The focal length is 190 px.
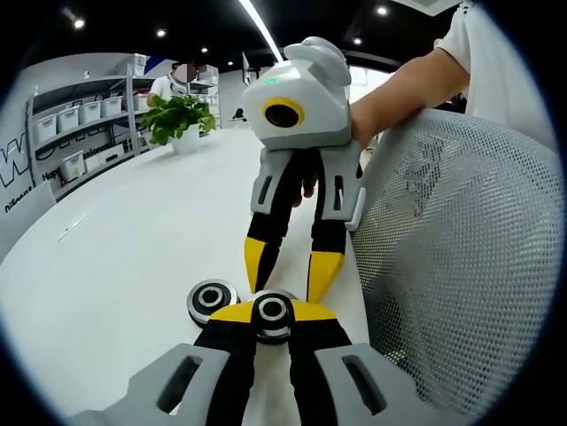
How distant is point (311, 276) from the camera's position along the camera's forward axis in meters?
0.126

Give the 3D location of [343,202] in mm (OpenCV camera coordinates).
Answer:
(45, -10, 127)

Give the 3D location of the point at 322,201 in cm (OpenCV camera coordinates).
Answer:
(3.1, -1.1, 13.6)

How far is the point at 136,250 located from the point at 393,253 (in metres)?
0.315

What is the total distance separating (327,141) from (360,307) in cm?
13.9

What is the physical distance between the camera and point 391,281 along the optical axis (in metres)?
0.156

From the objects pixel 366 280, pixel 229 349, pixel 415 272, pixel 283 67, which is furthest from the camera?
pixel 366 280

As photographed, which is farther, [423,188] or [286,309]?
[423,188]

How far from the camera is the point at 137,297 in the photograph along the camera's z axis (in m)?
0.137

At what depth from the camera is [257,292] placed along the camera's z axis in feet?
0.450

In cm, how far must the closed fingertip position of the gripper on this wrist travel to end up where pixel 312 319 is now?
3.3

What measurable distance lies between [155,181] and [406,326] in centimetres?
60.2

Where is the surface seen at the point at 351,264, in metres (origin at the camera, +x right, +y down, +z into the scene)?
(0.074, 0.050, 0.182)

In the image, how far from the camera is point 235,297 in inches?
5.13

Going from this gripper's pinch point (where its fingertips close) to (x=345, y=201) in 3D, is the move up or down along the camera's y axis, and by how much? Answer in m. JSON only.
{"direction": "up", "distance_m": 0.069}

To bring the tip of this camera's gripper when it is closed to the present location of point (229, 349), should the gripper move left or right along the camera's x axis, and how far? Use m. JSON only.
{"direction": "left", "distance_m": 0.025}

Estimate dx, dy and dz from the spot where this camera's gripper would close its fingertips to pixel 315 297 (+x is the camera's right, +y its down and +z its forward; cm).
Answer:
(2.2, -0.1, 0.7)

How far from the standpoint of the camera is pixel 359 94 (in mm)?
4034

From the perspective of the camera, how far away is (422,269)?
4.96 inches

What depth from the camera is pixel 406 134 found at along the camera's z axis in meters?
0.191

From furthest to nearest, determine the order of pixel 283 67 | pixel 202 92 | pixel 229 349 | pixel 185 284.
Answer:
pixel 202 92
pixel 185 284
pixel 283 67
pixel 229 349

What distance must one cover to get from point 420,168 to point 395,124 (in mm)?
99

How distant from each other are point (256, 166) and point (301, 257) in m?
0.348

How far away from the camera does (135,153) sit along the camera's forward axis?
1.882m

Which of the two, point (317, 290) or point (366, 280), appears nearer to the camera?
point (317, 290)

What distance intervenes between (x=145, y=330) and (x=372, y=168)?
1.116 ft

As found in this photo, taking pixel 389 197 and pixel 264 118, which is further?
pixel 389 197
